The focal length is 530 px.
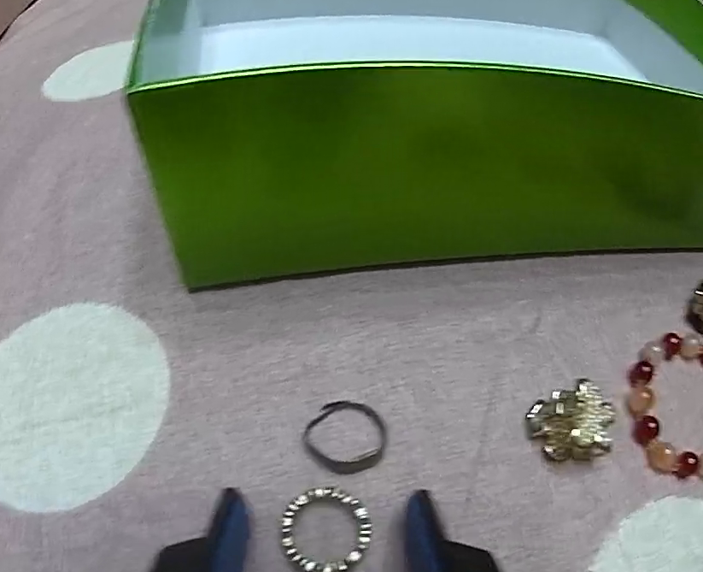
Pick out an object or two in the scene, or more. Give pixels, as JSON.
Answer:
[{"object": "rhinestone ring", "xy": [325, 533]}]

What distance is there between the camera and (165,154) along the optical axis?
118 mm

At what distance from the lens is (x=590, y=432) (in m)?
0.13

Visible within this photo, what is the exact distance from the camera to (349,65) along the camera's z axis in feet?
0.36

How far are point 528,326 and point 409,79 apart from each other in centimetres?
8.6

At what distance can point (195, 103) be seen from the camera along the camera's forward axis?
0.11 metres

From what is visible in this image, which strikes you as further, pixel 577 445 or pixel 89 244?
pixel 89 244

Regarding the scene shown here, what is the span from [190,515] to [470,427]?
7.8 centimetres

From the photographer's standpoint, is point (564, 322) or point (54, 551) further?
point (564, 322)

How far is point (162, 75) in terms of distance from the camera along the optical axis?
14.1cm

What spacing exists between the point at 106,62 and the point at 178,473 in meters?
0.24

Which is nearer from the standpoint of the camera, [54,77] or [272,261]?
[272,261]

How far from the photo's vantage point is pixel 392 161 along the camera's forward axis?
13.3cm

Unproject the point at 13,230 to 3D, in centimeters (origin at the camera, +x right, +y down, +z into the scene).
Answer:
(-13.2, -2.7, 17.7)

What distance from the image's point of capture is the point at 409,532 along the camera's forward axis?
109 mm

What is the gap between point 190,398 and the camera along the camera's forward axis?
0.14 metres

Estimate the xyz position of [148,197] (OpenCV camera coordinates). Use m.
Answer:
(-0.076, -0.035, 0.188)

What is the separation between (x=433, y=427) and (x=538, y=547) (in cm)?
4.4
